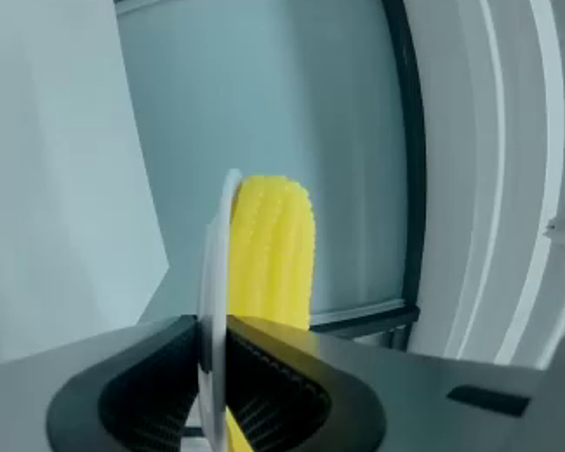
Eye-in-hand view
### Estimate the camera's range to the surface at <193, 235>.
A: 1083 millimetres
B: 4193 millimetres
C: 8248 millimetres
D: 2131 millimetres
A

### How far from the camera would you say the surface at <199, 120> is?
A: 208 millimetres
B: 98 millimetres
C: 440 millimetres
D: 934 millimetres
D

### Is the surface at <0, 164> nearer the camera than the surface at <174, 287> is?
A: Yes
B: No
A

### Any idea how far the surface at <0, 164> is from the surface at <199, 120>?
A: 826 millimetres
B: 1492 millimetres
A

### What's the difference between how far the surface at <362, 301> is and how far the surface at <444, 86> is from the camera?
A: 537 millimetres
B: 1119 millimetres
A

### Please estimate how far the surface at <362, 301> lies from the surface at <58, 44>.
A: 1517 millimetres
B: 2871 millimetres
A

